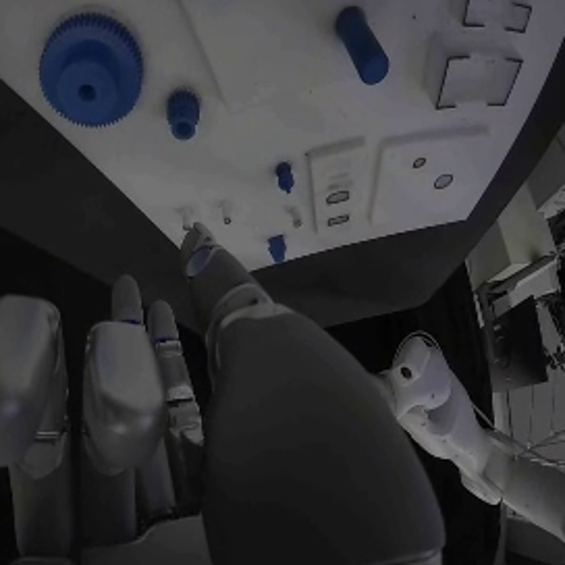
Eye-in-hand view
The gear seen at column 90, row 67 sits 10.9cm from the camera.
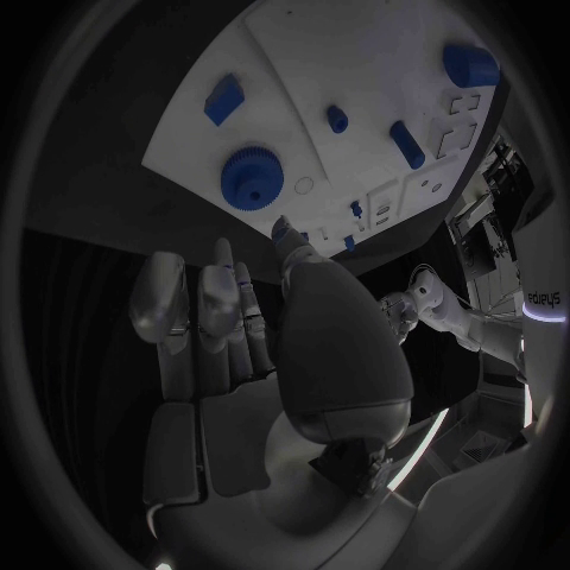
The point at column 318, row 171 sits 15.5cm from the camera.
